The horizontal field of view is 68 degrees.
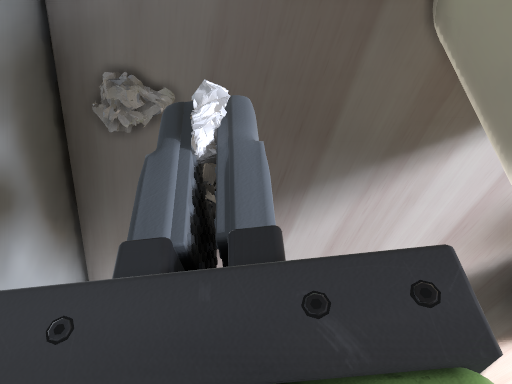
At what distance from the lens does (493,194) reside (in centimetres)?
29.6

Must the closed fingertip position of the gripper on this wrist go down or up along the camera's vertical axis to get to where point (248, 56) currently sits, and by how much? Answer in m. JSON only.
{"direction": "up", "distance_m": 0.062}

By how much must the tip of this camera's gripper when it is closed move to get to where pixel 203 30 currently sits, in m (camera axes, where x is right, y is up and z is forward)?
(-0.016, 0.073, 0.080)

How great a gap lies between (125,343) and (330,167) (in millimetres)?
232

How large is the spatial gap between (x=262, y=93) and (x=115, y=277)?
0.181 m

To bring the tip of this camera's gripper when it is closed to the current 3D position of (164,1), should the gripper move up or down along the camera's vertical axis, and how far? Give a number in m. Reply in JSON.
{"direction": "up", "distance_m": 0.083}

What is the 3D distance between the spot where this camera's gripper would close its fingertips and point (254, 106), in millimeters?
119

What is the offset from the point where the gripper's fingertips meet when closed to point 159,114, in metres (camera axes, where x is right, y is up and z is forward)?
(-0.049, 0.034, 0.117)

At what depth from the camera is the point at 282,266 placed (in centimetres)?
6.8

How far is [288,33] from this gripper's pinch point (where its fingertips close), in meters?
0.112

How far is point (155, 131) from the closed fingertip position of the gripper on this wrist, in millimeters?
139

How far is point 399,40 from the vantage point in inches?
8.38

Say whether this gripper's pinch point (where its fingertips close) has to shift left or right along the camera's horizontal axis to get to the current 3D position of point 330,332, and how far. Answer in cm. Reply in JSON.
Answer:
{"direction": "right", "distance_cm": 2.5}

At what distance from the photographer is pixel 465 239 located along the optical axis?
33.4 centimetres

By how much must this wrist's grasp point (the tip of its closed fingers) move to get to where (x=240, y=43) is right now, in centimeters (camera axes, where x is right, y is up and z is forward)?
(0.4, 6.7, 8.5)

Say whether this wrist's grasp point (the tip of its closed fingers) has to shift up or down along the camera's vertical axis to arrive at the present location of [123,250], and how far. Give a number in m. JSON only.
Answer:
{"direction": "down", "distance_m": 0.029}

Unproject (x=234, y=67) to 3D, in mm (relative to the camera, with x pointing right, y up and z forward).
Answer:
(-13, 73, 224)

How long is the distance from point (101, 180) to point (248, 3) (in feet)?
0.552

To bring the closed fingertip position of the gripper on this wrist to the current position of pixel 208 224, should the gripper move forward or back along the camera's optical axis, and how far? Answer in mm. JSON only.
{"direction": "back", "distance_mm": 20}

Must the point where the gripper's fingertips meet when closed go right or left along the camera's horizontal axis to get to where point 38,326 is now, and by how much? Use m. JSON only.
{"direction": "left", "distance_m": 0.024}
